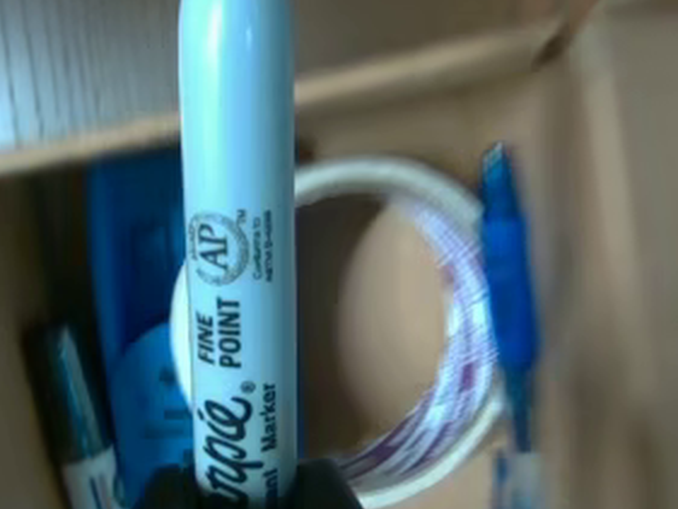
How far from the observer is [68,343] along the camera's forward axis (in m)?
0.204

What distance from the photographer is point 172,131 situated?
0.129 metres

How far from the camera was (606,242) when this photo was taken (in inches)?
5.48

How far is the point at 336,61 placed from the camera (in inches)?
8.94

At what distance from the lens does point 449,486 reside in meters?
0.244

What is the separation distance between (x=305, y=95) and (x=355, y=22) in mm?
106

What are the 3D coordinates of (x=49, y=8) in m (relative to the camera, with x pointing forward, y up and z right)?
(0.224, 0.074, -0.087)

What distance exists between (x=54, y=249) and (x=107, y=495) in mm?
74

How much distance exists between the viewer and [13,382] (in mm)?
193

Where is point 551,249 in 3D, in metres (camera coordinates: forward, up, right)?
(0.176, 0.001, 0.045)

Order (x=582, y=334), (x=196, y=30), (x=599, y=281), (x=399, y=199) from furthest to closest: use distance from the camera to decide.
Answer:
(x=399, y=199) > (x=582, y=334) > (x=599, y=281) > (x=196, y=30)

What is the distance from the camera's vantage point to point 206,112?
0.075 m

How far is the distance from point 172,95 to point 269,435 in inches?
6.52

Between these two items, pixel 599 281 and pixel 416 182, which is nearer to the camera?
pixel 599 281

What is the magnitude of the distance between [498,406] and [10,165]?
142mm

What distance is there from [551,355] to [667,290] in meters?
0.056

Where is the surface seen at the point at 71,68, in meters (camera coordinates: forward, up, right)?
(0.227, 0.056, -0.081)

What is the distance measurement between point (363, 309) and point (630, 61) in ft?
0.389

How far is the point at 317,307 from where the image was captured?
0.773 ft

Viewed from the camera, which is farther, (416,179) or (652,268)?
(416,179)

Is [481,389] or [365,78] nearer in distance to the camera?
[365,78]

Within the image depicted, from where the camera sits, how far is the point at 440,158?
0.230m

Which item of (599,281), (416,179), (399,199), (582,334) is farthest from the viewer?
(399,199)
